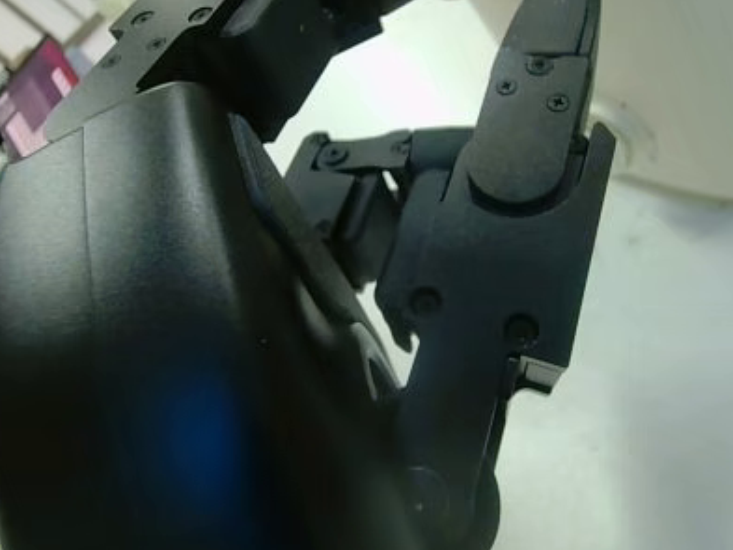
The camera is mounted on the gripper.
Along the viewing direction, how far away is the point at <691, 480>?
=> 14.6 centimetres
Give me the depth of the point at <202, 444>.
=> 5.5 centimetres
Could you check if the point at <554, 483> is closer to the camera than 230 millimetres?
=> yes
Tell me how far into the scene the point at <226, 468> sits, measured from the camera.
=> 5.4 centimetres
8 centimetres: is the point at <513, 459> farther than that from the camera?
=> yes
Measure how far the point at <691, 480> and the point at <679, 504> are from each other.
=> 0.7 centimetres
